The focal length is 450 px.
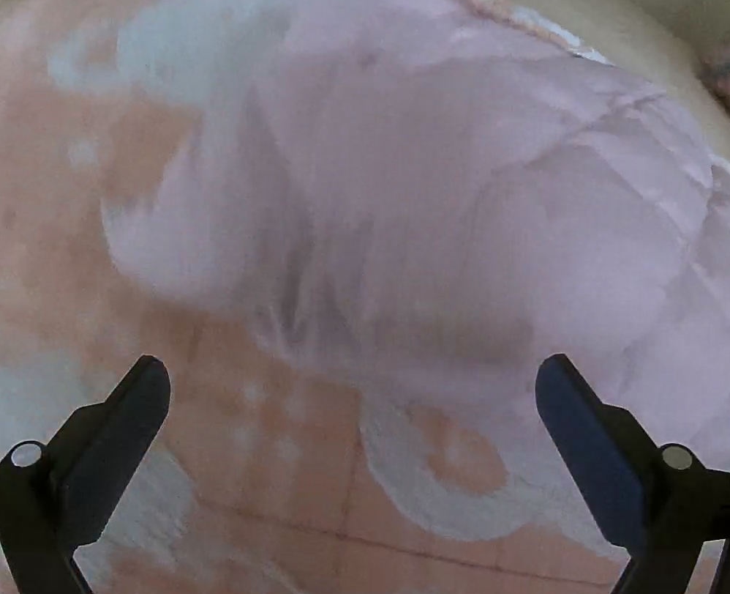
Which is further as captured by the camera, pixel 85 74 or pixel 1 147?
pixel 85 74

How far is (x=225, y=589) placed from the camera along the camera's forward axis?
0.13 meters

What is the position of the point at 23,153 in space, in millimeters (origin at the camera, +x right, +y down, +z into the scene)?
(-181, -69, 178)

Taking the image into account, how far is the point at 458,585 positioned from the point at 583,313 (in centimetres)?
11.9

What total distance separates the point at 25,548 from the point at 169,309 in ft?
0.47

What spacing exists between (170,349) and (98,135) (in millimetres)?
131

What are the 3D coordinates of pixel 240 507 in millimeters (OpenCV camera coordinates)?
(-44, 78, 148)

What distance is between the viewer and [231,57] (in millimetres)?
267

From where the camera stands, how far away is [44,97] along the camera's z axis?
7.78 inches

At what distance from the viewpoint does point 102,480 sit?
0.220 feet

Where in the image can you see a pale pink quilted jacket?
(497,212)

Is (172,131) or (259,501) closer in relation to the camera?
(259,501)

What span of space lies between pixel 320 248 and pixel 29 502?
0.15m

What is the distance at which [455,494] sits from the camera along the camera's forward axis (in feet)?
0.57

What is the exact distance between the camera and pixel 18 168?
0.17m

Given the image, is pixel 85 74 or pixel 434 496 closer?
pixel 434 496

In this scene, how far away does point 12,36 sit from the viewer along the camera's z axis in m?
0.21

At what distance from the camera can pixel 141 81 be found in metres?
0.23

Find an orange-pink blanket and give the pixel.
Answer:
(7, 241)
